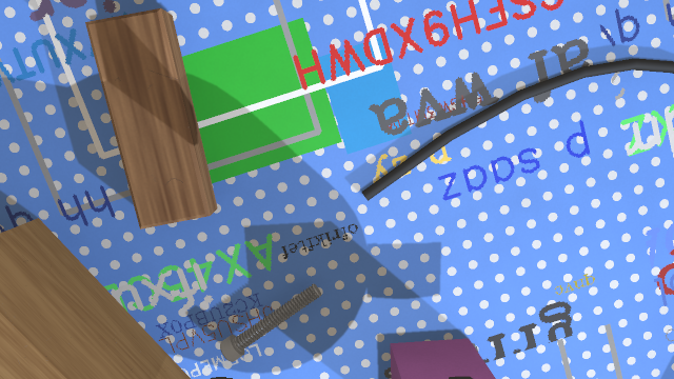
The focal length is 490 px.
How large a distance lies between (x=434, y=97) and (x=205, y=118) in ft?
0.285

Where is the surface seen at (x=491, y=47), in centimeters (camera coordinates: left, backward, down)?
(-5.8, -18.4, -5.3)

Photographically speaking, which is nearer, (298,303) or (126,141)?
(126,141)

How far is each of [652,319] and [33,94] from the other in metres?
0.262

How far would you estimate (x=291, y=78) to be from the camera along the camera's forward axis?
182 mm

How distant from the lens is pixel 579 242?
198 mm

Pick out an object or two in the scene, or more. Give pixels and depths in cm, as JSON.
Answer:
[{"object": "block", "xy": [66, 317], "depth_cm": 16.4}, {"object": "bolt", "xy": [266, 324], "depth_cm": 19.0}]

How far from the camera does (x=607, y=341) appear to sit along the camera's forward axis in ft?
0.676

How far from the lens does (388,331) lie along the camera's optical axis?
0.201m

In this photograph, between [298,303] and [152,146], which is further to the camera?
[298,303]

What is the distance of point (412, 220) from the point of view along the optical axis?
0.635 feet

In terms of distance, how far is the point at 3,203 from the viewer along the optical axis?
0.608ft

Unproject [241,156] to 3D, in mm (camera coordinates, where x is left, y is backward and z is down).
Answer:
(36, -186, -13)

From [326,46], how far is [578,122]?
0.102 metres

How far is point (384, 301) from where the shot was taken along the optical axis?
0.199 metres

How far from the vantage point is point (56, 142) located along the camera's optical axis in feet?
0.599

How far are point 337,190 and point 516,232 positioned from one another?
0.244 feet
